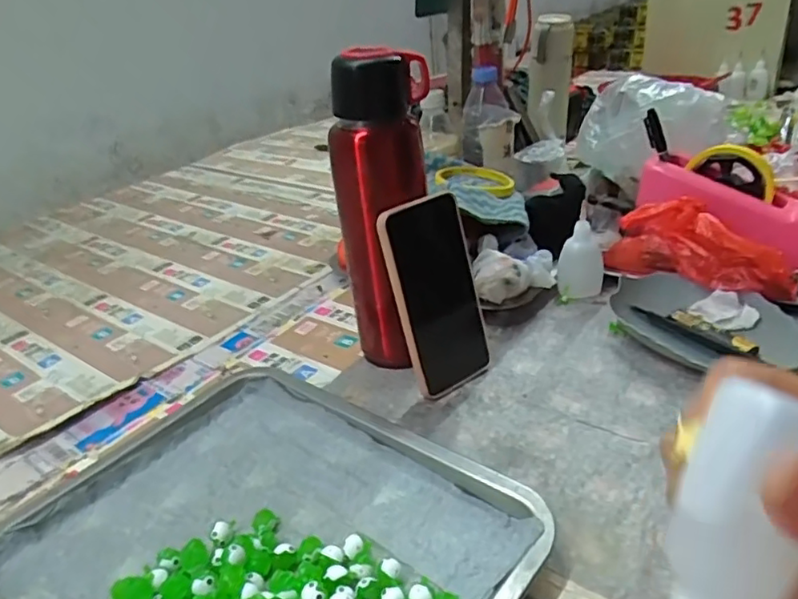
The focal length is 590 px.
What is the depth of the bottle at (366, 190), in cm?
50.9
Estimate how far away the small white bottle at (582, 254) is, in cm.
61.7
